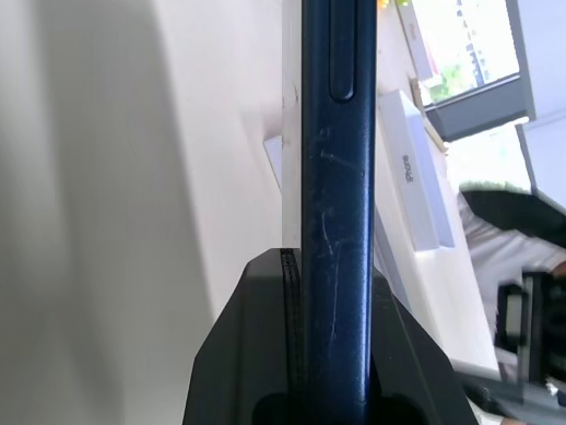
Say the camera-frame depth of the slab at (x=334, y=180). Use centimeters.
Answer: 6.0cm
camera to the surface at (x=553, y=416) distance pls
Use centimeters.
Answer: 19.1cm
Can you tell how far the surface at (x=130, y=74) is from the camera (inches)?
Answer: 5.7in
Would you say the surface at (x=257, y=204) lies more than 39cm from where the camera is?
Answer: nope
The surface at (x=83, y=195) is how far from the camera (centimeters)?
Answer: 11.6cm
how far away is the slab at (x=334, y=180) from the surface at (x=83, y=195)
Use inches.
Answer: 3.3in
